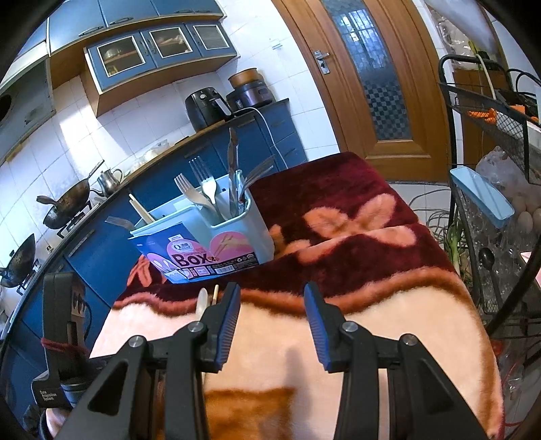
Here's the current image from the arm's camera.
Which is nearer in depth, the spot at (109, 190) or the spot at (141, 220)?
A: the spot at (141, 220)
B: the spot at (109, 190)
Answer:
A
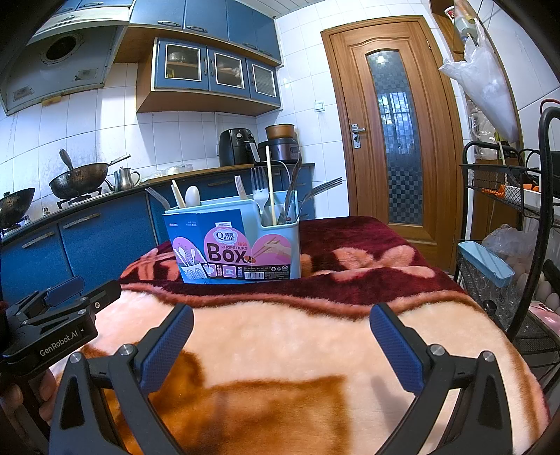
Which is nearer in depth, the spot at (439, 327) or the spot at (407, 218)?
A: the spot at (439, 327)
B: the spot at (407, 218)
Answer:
A
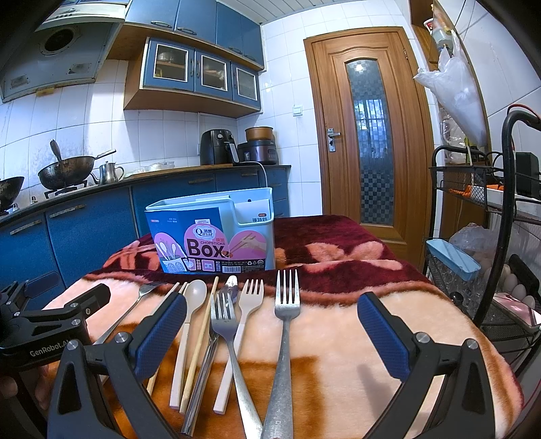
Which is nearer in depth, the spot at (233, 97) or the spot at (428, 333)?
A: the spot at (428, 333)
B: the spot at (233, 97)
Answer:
A
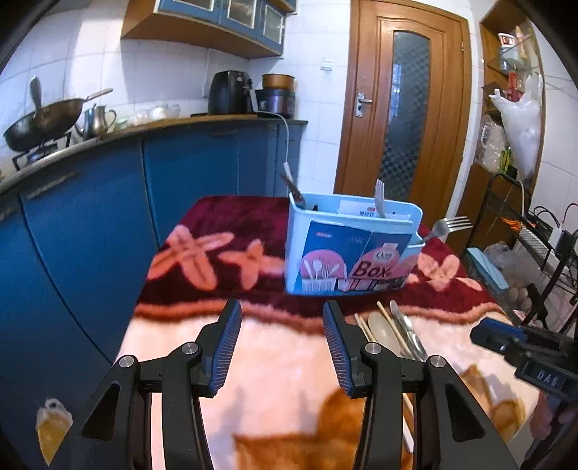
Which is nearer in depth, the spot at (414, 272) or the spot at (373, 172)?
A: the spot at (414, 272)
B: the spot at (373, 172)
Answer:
A
